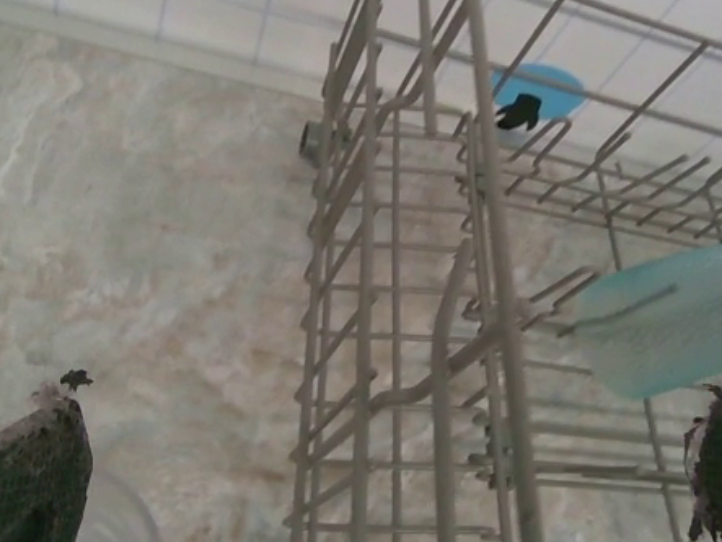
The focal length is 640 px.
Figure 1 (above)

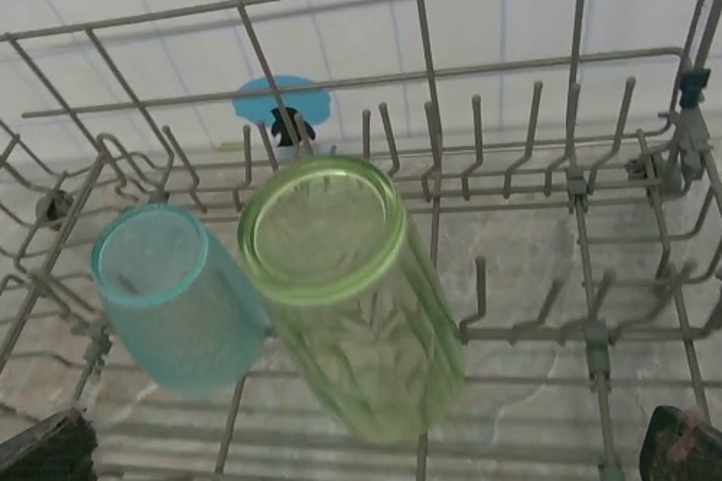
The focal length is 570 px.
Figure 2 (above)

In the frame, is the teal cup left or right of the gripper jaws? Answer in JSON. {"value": "left"}
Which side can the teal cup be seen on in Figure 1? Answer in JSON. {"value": "right"}
